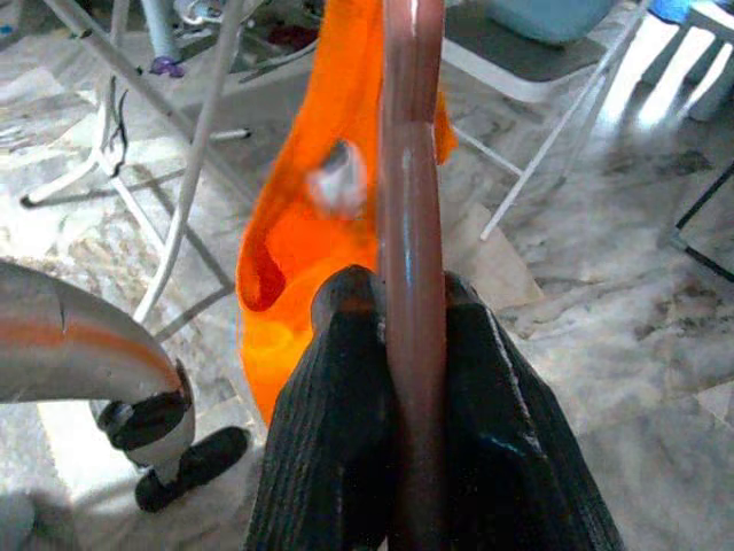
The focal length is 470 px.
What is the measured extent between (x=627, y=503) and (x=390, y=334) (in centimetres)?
97.2

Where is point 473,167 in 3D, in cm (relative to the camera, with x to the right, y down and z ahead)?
(30.3, -29.1, 132.4)

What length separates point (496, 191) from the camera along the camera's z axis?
1.270m

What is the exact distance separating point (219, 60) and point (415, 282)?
719 millimetres

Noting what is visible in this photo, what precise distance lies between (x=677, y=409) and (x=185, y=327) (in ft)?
3.294

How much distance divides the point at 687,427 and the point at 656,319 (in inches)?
9.59

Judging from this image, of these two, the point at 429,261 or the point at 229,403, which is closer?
the point at 429,261

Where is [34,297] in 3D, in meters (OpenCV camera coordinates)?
(-0.254, 0.022, 0.355)

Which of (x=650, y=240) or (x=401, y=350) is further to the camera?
(x=650, y=240)

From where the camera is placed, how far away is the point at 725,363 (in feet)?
3.269

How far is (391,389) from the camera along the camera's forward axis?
0.202 ft

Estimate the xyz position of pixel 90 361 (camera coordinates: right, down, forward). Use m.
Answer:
(-0.239, 0.079, 0.400)

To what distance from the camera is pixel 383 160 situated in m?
0.073

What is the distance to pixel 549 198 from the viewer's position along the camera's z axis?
127.3 centimetres

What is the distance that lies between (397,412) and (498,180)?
1.316 meters

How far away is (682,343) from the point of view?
1017 millimetres

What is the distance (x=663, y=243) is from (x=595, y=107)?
394mm

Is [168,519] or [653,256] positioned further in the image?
[653,256]

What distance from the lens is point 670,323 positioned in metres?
1.045

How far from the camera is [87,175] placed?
1194 mm

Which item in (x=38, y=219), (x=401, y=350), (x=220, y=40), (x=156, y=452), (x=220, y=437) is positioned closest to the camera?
(x=401, y=350)

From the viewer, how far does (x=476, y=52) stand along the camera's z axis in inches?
37.20

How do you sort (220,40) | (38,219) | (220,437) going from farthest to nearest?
(38,219)
(220,437)
(220,40)
